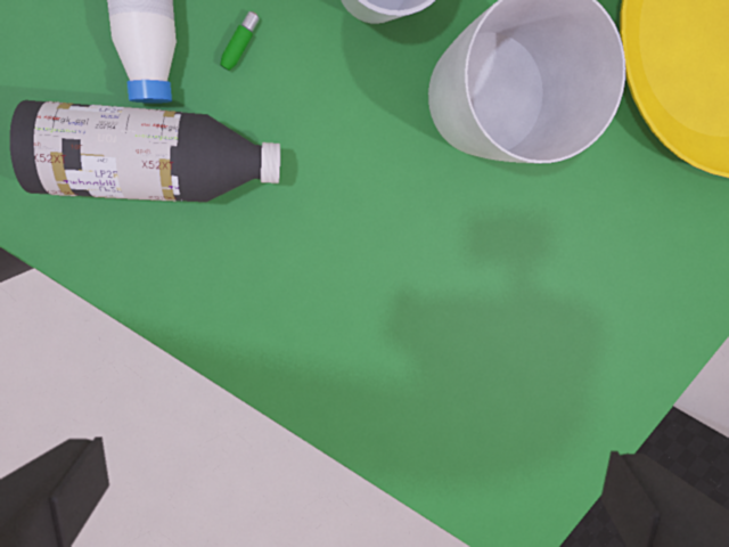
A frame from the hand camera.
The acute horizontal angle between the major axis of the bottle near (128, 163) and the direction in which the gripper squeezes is 2°.
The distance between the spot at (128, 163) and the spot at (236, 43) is 12.9 cm.
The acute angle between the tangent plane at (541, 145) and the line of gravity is 5°.
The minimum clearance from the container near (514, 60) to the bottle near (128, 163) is 12.9 cm.
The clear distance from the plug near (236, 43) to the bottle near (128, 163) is 4.3 cm.
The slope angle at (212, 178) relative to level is 40°.
